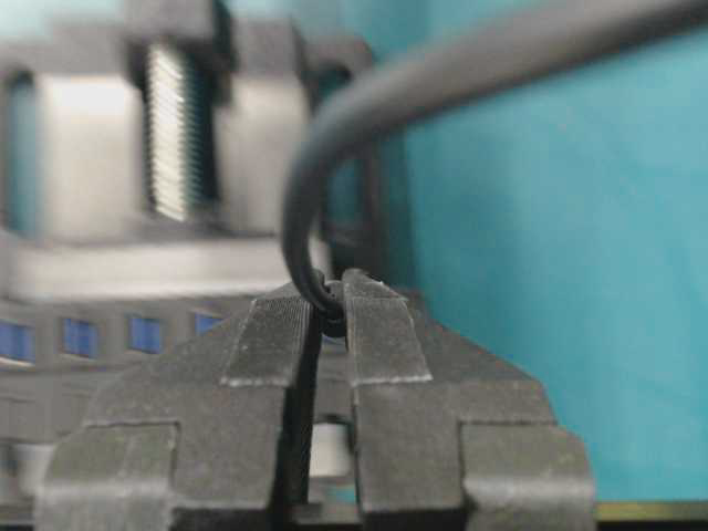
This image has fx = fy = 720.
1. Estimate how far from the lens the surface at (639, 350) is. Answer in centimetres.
~31.3 centimetres
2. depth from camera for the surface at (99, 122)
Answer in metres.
~0.271 metres
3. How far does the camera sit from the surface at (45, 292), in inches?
~9.3 inches
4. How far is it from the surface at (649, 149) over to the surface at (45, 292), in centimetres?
~26.0 centimetres
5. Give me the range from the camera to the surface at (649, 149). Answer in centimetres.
~32.6 centimetres
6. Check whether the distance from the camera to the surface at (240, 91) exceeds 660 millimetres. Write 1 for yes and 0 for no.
0
